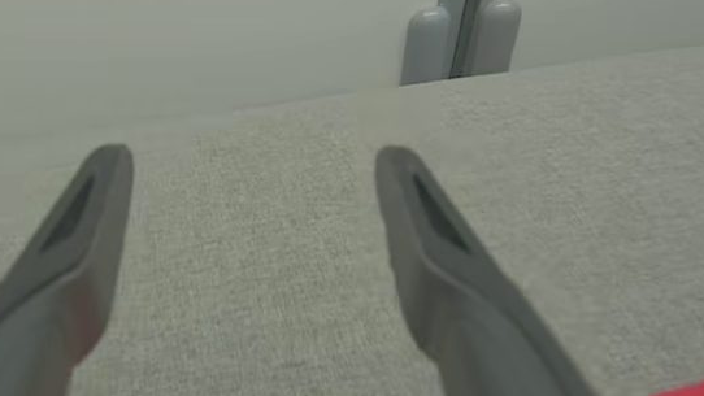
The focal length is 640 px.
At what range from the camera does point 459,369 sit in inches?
2.96

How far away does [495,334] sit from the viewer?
0.073 m

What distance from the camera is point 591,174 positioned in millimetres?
259

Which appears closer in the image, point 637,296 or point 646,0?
point 637,296

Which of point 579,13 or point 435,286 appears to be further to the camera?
point 579,13

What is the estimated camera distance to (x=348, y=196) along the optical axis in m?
0.246

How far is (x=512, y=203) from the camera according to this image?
0.806 ft

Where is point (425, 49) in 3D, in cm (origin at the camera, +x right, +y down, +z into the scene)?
(7.0, -13.9, 59.9)

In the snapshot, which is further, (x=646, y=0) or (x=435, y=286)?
(x=646, y=0)

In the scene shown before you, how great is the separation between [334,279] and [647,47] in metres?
0.594

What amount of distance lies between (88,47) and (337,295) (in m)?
0.403

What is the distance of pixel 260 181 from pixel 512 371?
19.2cm

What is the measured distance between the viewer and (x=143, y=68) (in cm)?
54.2

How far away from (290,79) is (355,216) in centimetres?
37.6

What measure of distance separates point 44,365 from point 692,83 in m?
0.317

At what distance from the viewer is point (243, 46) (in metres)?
0.553

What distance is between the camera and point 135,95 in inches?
22.07

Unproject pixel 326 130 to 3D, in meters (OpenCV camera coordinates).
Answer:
(-0.010, -0.030, 0.279)

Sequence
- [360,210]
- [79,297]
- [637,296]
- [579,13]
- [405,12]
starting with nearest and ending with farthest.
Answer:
[79,297] < [637,296] < [360,210] < [405,12] < [579,13]

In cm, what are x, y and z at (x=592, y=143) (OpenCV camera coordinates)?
(9.9, -2.3, 27.4)

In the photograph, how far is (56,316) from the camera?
0.074m

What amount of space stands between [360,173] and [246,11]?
12.68 inches

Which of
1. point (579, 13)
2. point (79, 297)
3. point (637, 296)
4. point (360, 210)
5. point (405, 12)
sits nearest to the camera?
point (79, 297)
